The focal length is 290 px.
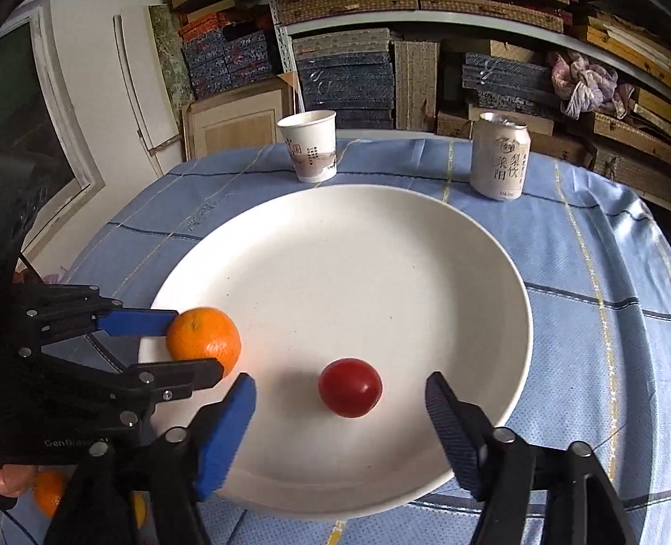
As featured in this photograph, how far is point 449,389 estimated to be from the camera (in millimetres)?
94

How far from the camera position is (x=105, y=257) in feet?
1.09

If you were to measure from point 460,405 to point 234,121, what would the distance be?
138.1 centimetres

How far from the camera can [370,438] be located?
0.13 metres

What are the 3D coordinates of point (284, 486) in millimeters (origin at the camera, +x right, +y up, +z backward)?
(-25, -99, -108)

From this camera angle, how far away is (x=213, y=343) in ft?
0.50

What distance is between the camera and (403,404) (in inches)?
5.68

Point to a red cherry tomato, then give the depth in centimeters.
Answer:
(350,387), 12.8 centimeters

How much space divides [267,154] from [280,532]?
50.3 cm

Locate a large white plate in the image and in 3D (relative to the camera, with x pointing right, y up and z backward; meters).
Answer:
[364,263], at (0.023, 0.007, -0.228)

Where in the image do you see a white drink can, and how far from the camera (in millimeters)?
[500, 155], 247 millimeters

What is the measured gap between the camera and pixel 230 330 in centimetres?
16.4

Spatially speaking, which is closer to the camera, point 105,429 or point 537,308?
point 105,429

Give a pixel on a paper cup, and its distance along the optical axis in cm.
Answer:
(310, 145), 32.8 cm

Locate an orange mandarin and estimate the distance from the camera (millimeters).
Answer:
(204, 337), 151 millimeters

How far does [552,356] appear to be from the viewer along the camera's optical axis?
14.9 cm

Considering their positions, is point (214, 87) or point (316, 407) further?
point (214, 87)

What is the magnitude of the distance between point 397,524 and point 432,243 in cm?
19.4

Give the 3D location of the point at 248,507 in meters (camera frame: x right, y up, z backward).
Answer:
(-0.038, -0.097, -0.089)

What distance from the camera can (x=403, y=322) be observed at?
0.607 feet

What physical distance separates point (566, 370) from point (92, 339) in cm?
42.0
